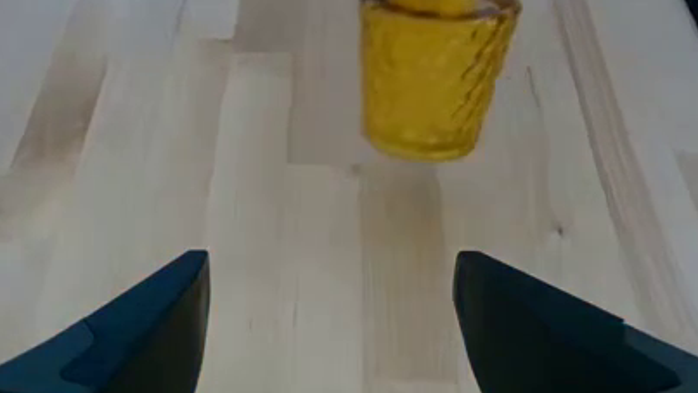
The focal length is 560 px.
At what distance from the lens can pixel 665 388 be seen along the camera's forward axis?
0.064m

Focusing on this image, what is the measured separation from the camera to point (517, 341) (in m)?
0.088

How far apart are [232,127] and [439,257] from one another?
15.7 centimetres

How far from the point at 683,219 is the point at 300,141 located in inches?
8.87

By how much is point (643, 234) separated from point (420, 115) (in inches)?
6.07

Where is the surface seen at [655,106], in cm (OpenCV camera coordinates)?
(19.4, -5.8, 38.2)

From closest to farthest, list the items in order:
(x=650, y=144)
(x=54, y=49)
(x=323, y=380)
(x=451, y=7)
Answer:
(x=451, y=7)
(x=323, y=380)
(x=650, y=144)
(x=54, y=49)

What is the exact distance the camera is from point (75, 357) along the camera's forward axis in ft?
0.200

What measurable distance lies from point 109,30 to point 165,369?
41.0cm

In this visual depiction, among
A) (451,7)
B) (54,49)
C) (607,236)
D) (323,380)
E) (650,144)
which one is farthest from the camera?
(54,49)

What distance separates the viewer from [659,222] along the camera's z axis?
0.339 meters

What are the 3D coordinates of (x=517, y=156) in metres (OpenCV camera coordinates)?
(0.102, -0.025, 0.360)

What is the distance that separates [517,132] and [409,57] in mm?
136

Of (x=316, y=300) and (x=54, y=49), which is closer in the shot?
(x=316, y=300)

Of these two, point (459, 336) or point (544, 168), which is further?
point (544, 168)

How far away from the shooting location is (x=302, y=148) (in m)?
0.362

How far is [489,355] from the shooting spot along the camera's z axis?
0.096m

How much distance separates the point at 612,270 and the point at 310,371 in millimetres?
171

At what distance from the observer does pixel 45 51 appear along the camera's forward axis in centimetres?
40.6

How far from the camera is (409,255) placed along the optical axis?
32.5 cm

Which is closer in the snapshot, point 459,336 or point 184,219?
point 459,336

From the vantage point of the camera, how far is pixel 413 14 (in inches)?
9.95

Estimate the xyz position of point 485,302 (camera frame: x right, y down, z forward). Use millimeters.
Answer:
(22, 17, 96)
